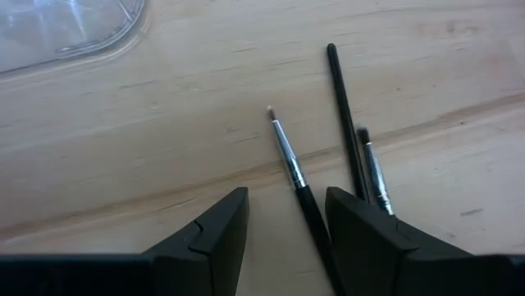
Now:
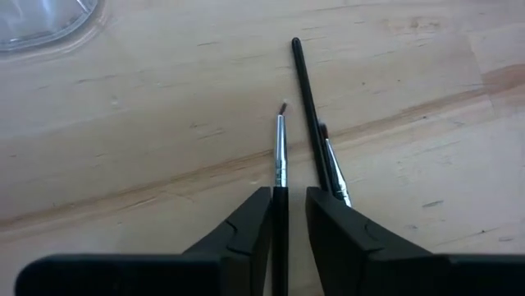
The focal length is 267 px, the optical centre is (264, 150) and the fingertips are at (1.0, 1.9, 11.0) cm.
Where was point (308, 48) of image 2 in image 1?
[343, 54]
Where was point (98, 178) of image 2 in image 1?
[139, 179]
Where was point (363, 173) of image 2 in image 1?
[400, 178]
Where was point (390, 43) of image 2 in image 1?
[426, 48]
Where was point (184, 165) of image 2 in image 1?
[220, 168]
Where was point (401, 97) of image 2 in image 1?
[438, 102]
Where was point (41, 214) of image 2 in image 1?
[86, 213]
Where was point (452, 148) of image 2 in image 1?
[491, 155]
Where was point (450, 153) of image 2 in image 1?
[490, 160]
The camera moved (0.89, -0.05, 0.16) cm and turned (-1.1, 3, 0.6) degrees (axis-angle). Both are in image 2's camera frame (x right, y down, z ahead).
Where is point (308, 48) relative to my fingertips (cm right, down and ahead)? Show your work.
Match in image 1: (343, 54)
Lens distortion: small
With the camera's turn undone = (343, 54) rotated by (1.1, -3, -0.6) degrees = (327, 49)
Shift in x = 327 - 308 = 19 px
Pixels from centre = 327 - 264 = 63 px
Depth = (focal length * move right - pixels from centre * move ahead) / shift = (267 * 0.89 - 63 * 0.16) / 19 = (237.63 - 10.08) / 19 = 227.55 / 19 = 12.0 cm
Right of the camera = (x - centre x) * depth / focal length = (308 - 264) * 12.0 / 267 = 2.0 cm
Down from the camera = (y - centre y) * depth / focal length = (48 - 150) * 12.0 / 267 = -4.6 cm
From the fingertips = (right, down, depth) - fingertips = (2.0, -4.6, 12.0) - (1.0, 1.9, 11.0) = (1.0, -6.5, 1.0) cm
Between the fingers? no
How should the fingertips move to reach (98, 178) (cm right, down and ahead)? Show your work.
Match in image 1: (139, 179)
Lens distortion: small
With the camera's turn undone = (139, 179) rotated by (1.1, -3, -0.6) degrees = (122, 176)
Shift in x = 122 - 98 = 24 px
Pixels from centre = 122 - 264 = -142 px
Depth = (focal length * move right - pixels from centre * move ahead) / shift = (267 * 0.89 - (-142) * 0.16) / 24 = (237.63 - (-22.72)) / 24 = 260.35 / 24 = 10.8 cm
Right of the camera = (x - centre x) * depth / focal length = (98 - 264) * 10.8 / 267 = -6.7 cm
Down from the camera = (y - centre y) * depth / focal length = (178 - 150) * 10.8 / 267 = 1.1 cm
From the fingertips = (right, down, depth) - fingertips = (-6.7, 1.1, 10.8) - (1.0, 1.9, 11.0) = (-7.7, -0.8, -0.2) cm
Between the fingers? no
